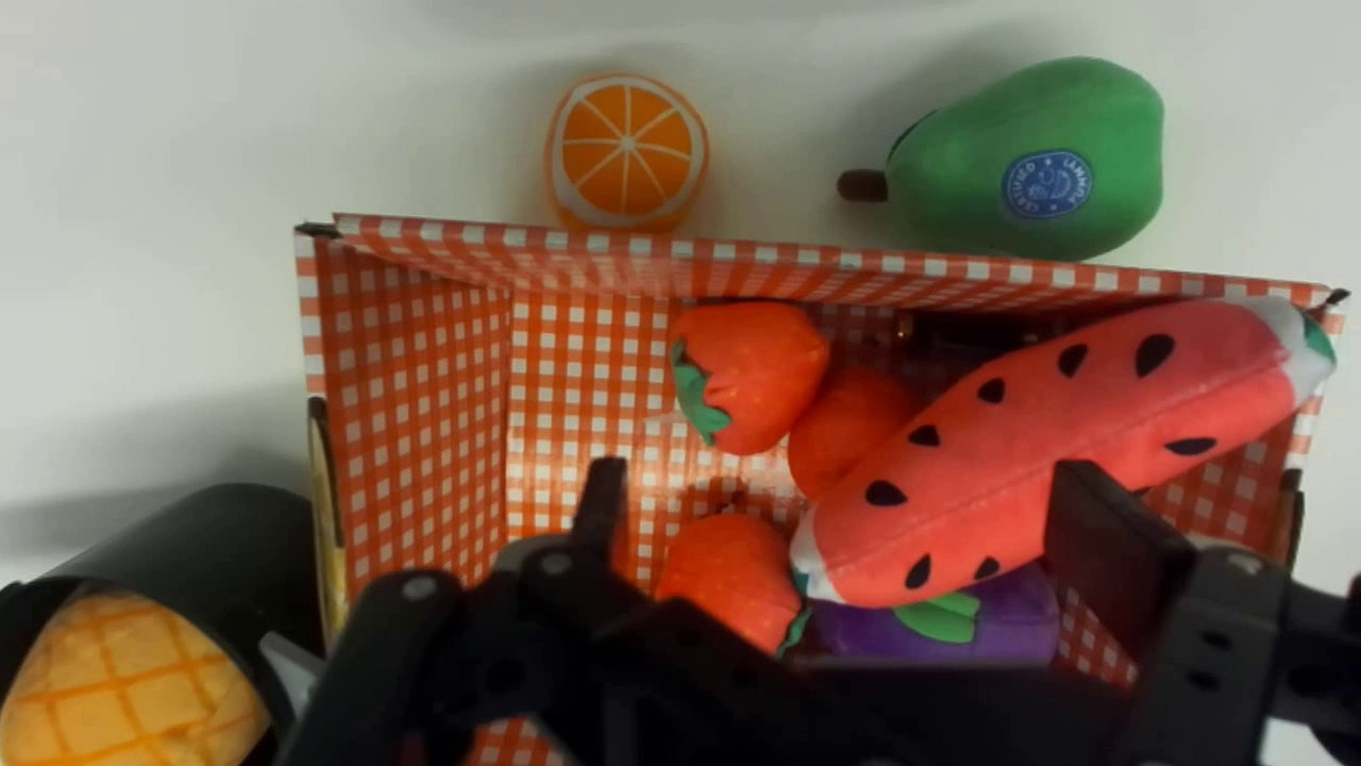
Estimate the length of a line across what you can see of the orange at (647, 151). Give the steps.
Actual size ≈ 5.3 cm
Edges: (547, 150), (708, 153)
Apparent size = √((708 - 547)² + (153 - 150)²) = 161 px
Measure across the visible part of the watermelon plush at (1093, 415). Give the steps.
Actual size ≈ 13.1 cm
Edges: (803, 575), (1293, 306)
Apparent size = √((1293 - 803)² + (575 - 306)²) = 559 px
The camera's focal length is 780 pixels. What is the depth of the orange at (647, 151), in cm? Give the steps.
Distance = focal length × actual size / apparent size = 780 × 5.3 / 161 = 25.7 cm
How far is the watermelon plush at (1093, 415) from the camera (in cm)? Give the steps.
Distance = focal length × actual size / apparent size = 780 × 13.1 / 559 = 18.3 cm
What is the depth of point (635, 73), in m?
0.279
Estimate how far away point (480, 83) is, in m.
0.282
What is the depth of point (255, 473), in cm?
32.6
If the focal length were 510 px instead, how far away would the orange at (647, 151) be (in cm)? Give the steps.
Distance = focal length × actual size / apparent size = 510 × 5.3 / 161 = 16.8 cm
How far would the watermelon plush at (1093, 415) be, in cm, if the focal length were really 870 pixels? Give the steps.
Distance = focal length × actual size / apparent size = 870 × 13.1 / 559 = 20.4 cm
